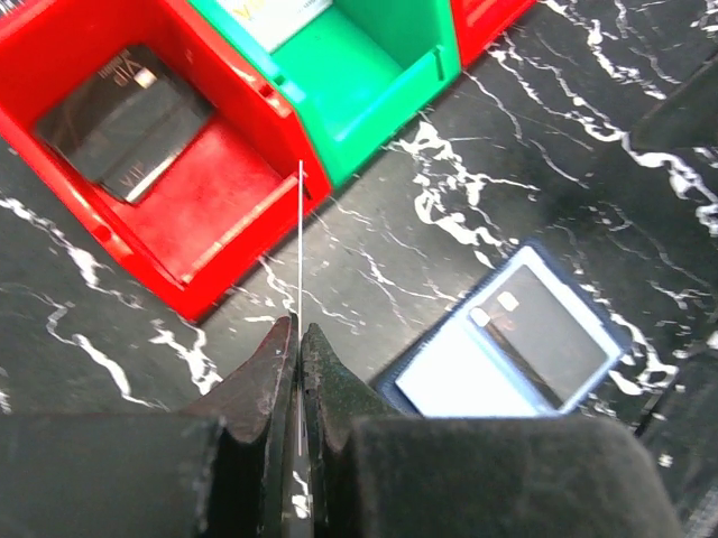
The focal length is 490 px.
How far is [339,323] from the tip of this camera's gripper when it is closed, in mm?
174

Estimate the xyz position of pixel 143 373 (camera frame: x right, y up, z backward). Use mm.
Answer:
(-136, -66, -292)

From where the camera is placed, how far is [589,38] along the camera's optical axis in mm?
394

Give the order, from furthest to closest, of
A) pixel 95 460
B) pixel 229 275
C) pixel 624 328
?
pixel 624 328 → pixel 229 275 → pixel 95 460

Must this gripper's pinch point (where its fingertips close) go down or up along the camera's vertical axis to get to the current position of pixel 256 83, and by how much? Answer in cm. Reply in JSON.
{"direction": "up", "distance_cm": 11.7}

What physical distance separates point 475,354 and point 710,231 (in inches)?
8.38

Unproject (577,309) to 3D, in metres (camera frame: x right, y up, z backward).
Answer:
(0.146, -0.028, -0.343)

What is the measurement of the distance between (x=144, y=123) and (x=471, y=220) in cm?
23.1

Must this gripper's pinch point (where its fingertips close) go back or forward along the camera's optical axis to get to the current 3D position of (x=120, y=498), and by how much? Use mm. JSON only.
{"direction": "back", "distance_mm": 119}

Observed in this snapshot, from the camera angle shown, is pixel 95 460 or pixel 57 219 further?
pixel 57 219

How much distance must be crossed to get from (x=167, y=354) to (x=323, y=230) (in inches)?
5.13

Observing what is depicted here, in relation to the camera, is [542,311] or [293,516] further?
[542,311]

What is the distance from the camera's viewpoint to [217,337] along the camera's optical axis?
30.4cm

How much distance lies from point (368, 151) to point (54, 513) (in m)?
0.30

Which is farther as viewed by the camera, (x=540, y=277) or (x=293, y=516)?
(x=540, y=277)

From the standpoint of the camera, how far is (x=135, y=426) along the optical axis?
0.105ft

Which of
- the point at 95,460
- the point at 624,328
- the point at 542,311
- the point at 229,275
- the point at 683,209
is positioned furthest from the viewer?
the point at 683,209

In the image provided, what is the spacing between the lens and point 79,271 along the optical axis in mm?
293

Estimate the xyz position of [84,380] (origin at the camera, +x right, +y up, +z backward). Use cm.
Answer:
(-17.1, -7.0, -28.4)

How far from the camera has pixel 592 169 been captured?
14.81 inches

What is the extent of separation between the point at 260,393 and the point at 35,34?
269 millimetres

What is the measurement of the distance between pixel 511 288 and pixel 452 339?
2.11 inches

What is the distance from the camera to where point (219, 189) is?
0.32 m

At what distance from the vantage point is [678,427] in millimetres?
359

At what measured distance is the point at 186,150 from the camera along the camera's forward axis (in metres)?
0.32

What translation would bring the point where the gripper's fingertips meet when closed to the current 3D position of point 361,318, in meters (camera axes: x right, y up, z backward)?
(0.020, -0.014, -0.177)

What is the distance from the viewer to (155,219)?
0.30 m
